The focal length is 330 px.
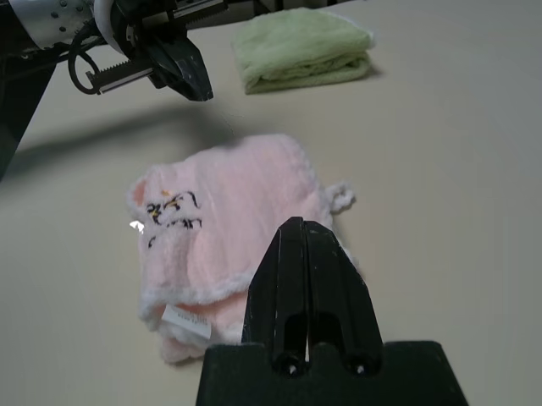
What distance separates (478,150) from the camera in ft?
1.042

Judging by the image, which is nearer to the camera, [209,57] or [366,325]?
[366,325]

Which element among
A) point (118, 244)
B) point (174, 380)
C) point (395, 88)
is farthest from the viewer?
point (395, 88)

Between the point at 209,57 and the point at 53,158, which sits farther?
the point at 209,57

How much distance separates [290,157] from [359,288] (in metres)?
0.176

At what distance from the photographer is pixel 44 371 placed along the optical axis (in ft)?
0.636

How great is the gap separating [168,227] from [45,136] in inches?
10.89

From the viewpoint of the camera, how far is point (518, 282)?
8.56 inches

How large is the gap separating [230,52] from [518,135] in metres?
0.407

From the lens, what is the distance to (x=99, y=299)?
227 millimetres

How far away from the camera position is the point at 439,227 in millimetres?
253

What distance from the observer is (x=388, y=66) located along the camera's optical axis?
460 millimetres

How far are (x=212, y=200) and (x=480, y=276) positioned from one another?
18.9cm

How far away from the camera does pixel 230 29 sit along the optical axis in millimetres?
616

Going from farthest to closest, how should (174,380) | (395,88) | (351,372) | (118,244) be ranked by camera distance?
(395,88) → (118,244) → (174,380) → (351,372)

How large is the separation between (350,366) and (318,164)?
0.851 feet

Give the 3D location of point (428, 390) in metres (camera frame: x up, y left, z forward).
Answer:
(-0.033, -0.028, 0.057)

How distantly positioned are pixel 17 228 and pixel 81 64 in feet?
1.164

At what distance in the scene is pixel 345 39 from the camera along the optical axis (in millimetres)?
410

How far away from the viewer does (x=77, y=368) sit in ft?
0.638

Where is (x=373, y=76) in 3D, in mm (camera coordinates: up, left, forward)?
(169, -142, 441)

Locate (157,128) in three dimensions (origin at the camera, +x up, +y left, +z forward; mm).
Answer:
(85, 124, 380)

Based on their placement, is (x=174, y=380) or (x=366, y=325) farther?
(x=174, y=380)
